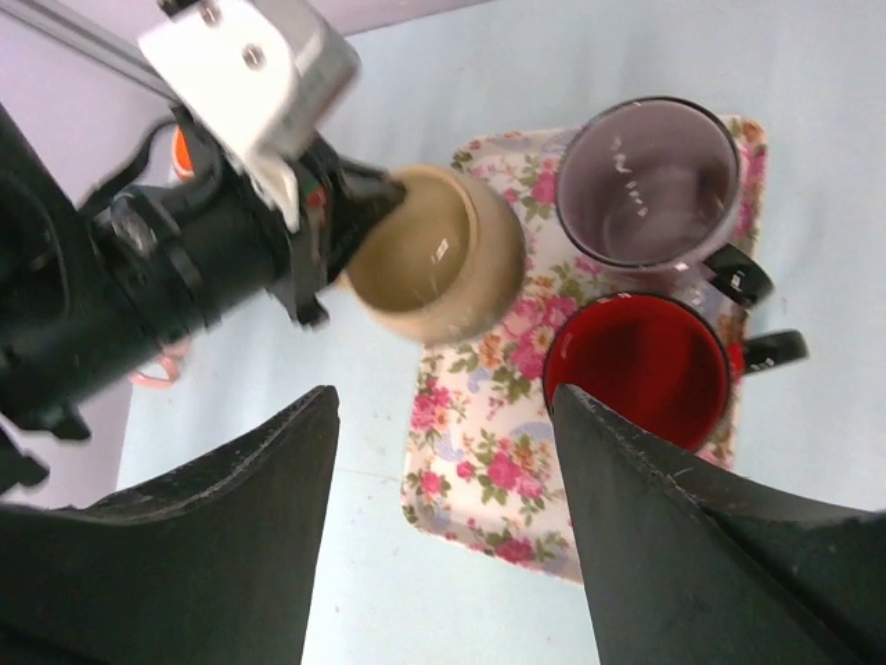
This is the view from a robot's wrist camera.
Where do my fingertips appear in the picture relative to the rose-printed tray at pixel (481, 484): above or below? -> The fingertips appear above the rose-printed tray at pixel (481, 484) in the picture.
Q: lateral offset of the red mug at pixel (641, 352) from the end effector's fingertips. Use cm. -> 12.1 cm right, roughly.
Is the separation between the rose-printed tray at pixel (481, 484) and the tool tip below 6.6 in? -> No.
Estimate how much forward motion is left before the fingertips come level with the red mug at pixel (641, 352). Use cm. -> The red mug at pixel (641, 352): 12.2 cm.
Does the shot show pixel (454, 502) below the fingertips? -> Yes.
